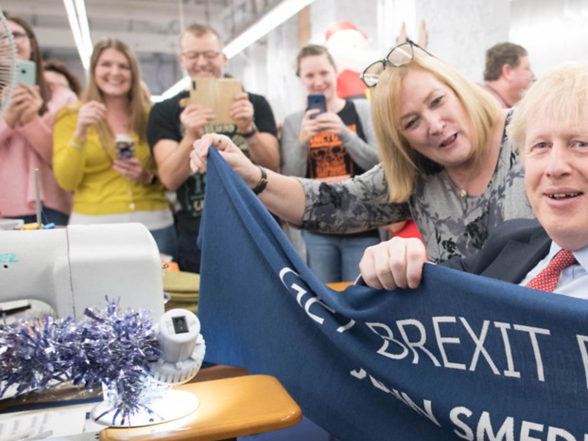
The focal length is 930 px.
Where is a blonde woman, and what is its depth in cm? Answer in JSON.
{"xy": [414, 158], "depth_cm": 181.8}
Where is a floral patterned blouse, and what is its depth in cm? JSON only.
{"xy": [424, 206], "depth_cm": 183.9}
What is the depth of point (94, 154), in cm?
243.5
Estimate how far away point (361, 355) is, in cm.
139.3
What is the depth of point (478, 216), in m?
1.758
